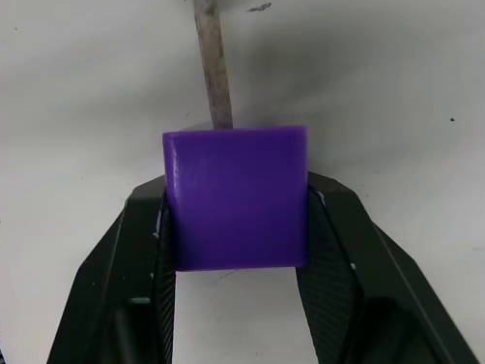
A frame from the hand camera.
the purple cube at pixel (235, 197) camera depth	7.5 centimeters.
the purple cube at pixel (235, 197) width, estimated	2.8 centimeters.
